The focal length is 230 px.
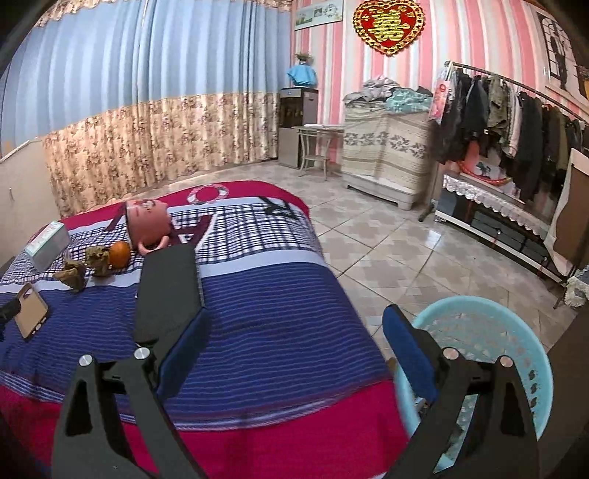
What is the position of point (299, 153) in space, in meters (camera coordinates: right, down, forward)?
(0.054, -1.061, 2.593)

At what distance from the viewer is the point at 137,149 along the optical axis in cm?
173.7

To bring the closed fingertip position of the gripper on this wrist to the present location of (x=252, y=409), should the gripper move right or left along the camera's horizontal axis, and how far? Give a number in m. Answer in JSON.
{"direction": "left", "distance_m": 0.034}

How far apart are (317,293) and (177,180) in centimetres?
252.1

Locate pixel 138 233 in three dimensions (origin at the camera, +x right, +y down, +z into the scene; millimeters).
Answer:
(-232, -12, 277)

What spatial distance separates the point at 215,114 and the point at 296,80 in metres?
1.043

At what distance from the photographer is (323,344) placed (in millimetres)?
197

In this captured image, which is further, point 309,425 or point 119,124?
point 119,124

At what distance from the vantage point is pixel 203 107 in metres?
2.036

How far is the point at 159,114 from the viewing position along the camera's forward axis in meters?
1.729

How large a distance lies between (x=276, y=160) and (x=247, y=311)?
301.2cm

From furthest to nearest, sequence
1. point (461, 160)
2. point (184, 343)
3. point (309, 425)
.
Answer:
point (461, 160) → point (309, 425) → point (184, 343)

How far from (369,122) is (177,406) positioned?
2.025m

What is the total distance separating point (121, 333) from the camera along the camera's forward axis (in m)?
0.177

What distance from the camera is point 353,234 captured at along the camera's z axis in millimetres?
1381

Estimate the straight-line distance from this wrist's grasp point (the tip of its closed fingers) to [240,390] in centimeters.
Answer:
9.7

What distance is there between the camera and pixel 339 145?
7.576ft

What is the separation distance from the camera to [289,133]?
100.94 inches

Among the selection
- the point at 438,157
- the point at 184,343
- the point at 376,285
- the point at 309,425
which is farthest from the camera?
the point at 438,157

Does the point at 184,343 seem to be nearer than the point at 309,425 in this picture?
Yes

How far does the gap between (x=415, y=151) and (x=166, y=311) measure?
1842 mm

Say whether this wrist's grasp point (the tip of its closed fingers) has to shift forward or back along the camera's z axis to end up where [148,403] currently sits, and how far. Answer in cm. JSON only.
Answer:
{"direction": "back", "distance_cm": 8.7}

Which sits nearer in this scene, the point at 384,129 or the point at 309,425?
the point at 309,425

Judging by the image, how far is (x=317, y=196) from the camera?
190.7 cm

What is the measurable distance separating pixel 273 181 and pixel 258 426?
7.223 ft

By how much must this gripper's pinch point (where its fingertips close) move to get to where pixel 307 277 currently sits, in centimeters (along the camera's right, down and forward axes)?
(1.3, 0.6, 14.0)

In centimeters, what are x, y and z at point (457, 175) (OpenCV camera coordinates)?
(133.9, -54.5, 146.1)
